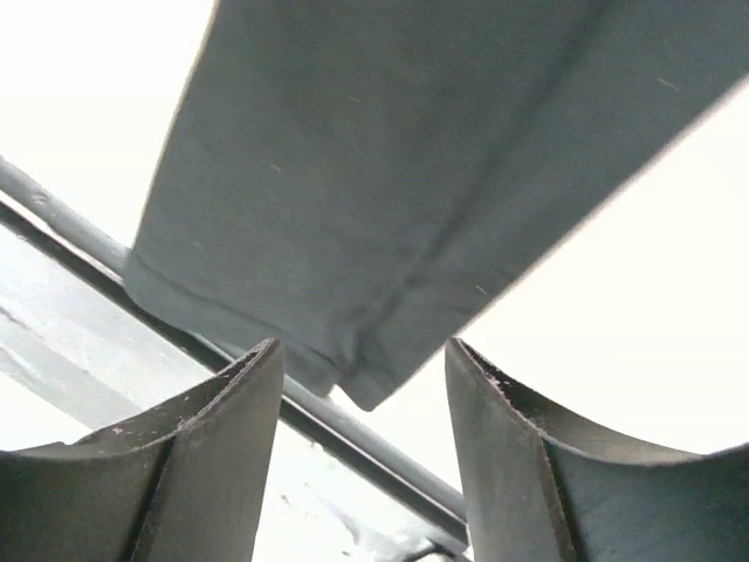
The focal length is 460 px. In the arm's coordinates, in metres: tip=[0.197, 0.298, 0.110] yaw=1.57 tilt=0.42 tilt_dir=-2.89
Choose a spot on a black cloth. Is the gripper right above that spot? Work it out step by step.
Black cloth: at (372, 160)
Where the gripper would land: (387, 239)
Gap right in the picture ≈ -0.007 m
Gap up in the picture ≈ 0.041 m
Picture right, in the arm's axes = (cos(yaw), sin(yaw)) = (cos(1.57), sin(1.57)) = (0.001, 1.000)
Picture up, in the arm's axes = (-sin(yaw), cos(yaw)) = (-1.000, 0.001)
Move = gap right * picture right + gap up * picture up = -0.007 * (0.001, 1.000) + 0.041 * (-1.000, 0.001) = (-0.041, -0.007) m
New position = tip + move = (0.197, 0.298) + (-0.041, -0.007) = (0.156, 0.291) m
Length of the move = sqrt((-0.041)^2 + (-0.007)^2) = 0.042 m
Lined up (within 0.02 m)? 0.042 >= 0.02, so no
